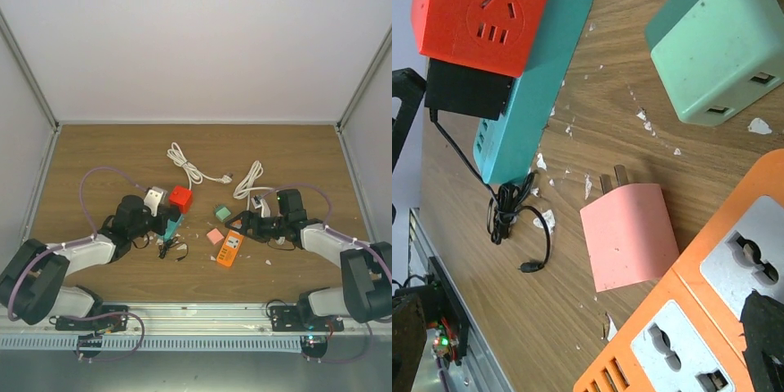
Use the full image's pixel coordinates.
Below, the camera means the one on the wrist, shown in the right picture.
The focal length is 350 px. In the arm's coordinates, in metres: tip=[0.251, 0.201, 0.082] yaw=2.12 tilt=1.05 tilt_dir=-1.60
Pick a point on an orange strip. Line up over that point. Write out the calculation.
Orange strip: pixel (714, 337)
Where the gripper would land: (683, 293)
Error right in the picture: about 0.012 m
Error up in the picture: about -0.012 m
Picture right, in the arm's axes = (cos(yaw), sin(yaw)) = (cos(2.12), sin(2.12)) = (-0.522, 0.853)
Picture up, in the arm's axes = (-sin(yaw), cos(yaw)) = (-0.853, -0.522)
Move = error right * picture right + error up * picture up = 0.012 * (-0.522, 0.853) + (-0.012) * (-0.853, -0.522) = (0.004, 0.017) m
Goal = tip + move = (0.251, 0.201) + (0.004, 0.017) = (0.255, 0.218) m
Length of the move = sqrt(0.004^2 + 0.017^2) = 0.017 m
Lined up before the move (within 0.02 m)? 0.017 < 0.02, so yes
